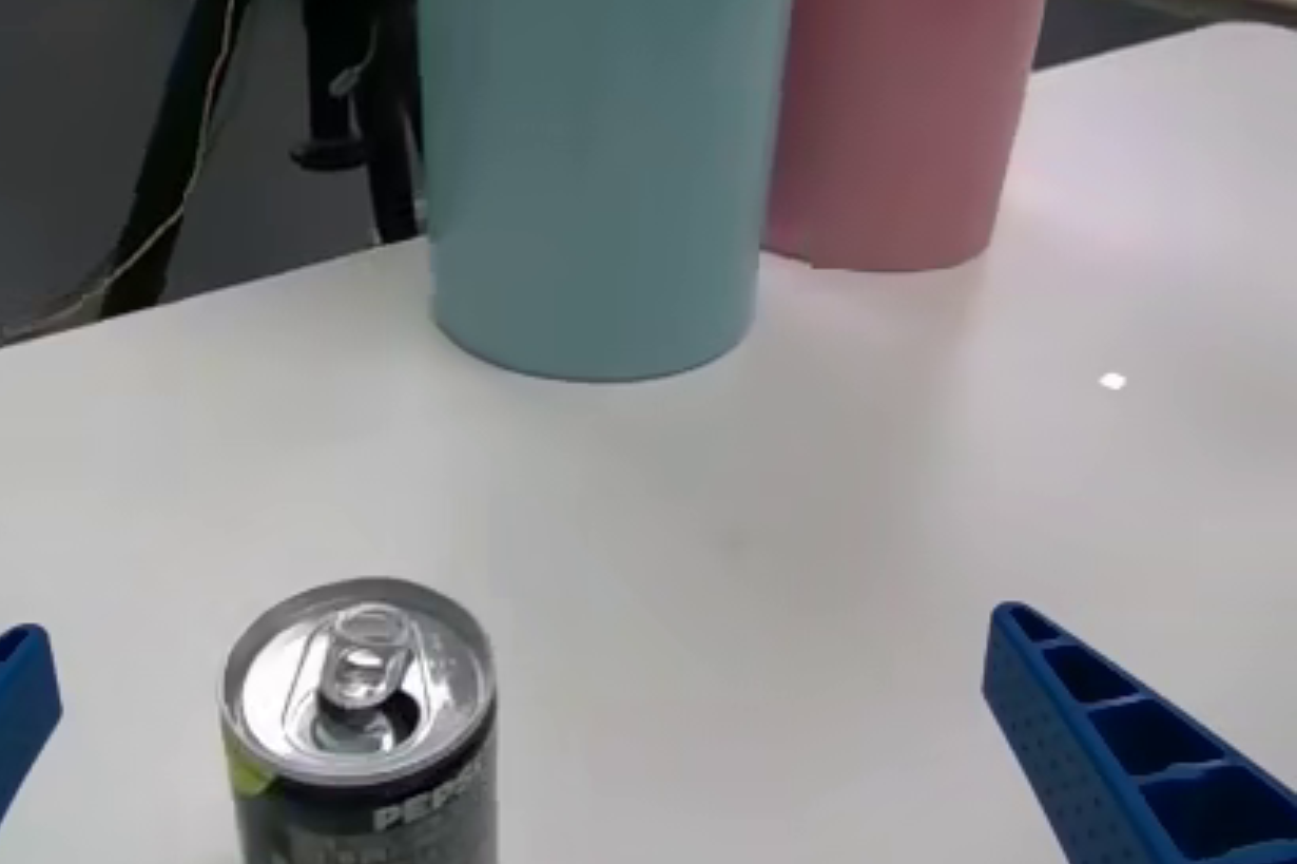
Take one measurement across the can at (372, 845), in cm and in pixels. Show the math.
Real span ≈ 5.1 cm
Endpoints: (242, 845), (498, 845)
Span in pixels = 498 - 242 = 256 px
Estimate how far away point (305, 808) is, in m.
0.22
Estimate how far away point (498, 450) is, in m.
0.48
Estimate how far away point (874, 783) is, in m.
0.33
